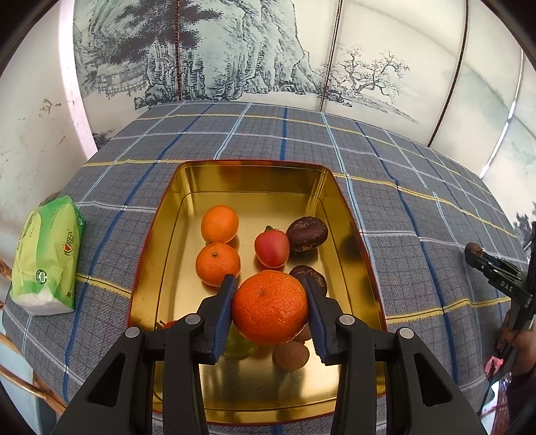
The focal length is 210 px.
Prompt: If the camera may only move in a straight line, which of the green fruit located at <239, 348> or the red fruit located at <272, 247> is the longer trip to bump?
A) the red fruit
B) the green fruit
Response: A

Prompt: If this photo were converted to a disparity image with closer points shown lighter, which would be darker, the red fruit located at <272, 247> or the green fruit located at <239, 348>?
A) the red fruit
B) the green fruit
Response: A

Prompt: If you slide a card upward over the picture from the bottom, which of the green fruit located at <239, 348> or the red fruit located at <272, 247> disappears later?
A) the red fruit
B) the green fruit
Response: A

